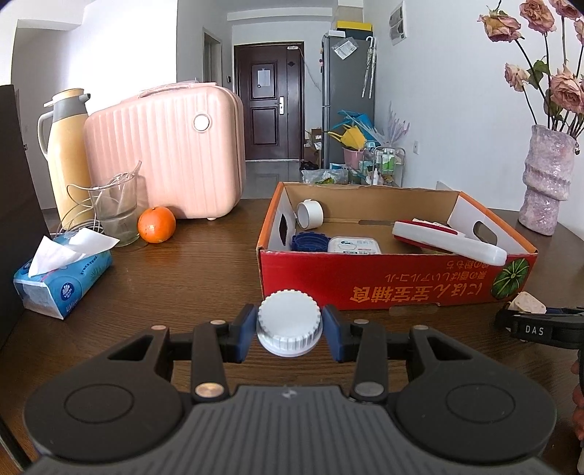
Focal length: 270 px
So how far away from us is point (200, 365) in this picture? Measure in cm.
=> 7.0cm
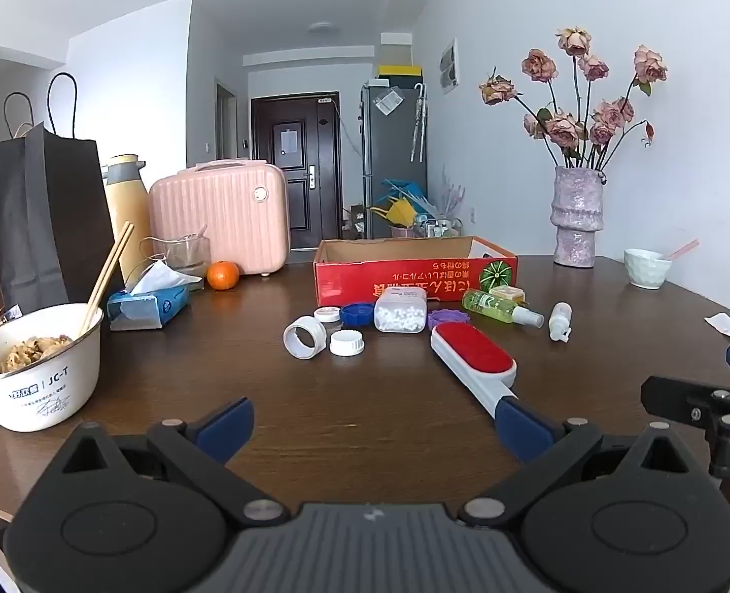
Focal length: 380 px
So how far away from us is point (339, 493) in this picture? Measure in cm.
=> 23.2cm
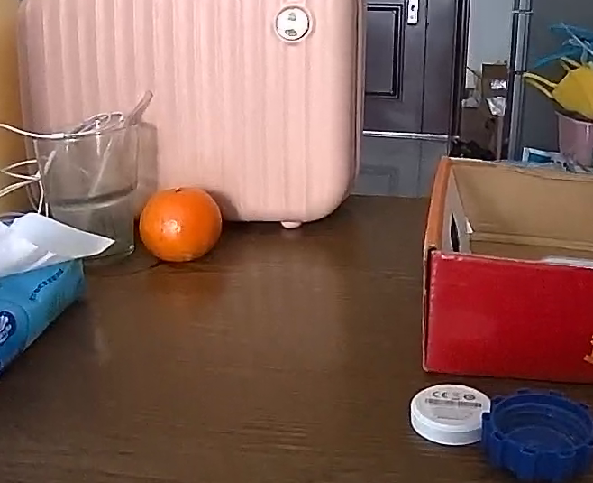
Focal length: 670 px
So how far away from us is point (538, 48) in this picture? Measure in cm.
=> 278.5cm
